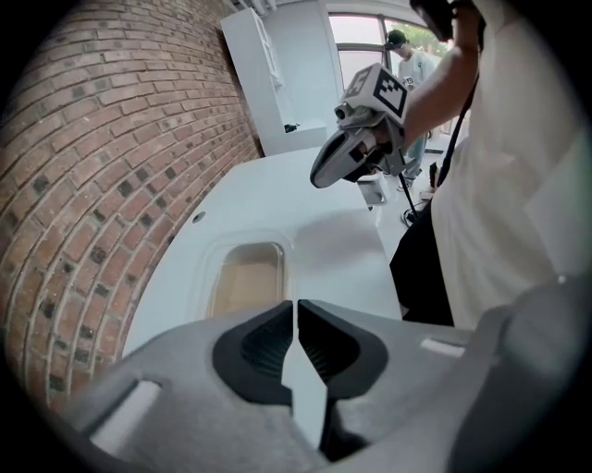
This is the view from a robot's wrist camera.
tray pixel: (247, 283)
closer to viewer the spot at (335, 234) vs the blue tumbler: not in view
